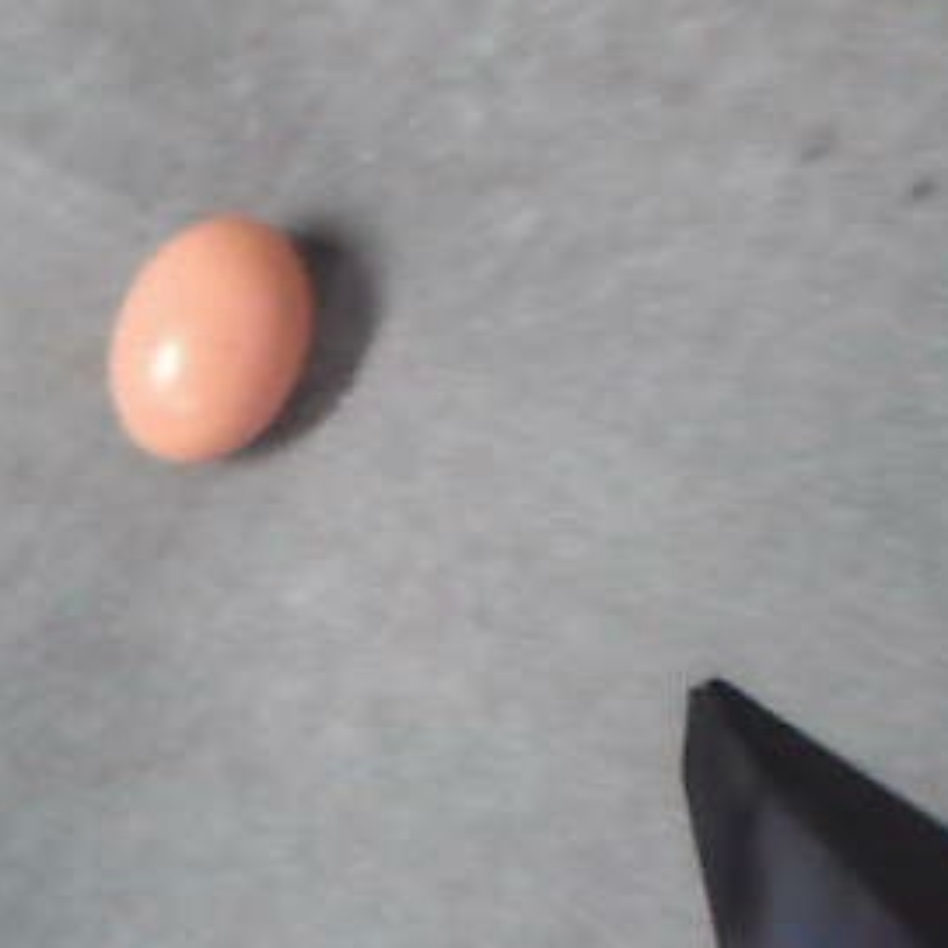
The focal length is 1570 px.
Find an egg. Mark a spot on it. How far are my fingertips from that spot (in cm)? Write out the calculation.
Where the fingertips would meet: pixel (309, 738), depth: about 12.3 cm
Egg: pixel (218, 313), depth: about 34.5 cm
Ahead = object depth - fingertip depth = 34.5 - 12.3 = 22.2 cm
Right of the fingertips: about -1.8 cm
Down from the fingertips: about -4.0 cm
Distance = sqrt(ahead^2 + right^2 + down^2) = sqrt(22.2^2 + (-1.8)^2 + (-4.0)^2) = 22.6 cm
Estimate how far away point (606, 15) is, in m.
0.381
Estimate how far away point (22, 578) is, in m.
0.381
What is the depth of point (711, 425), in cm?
33.8
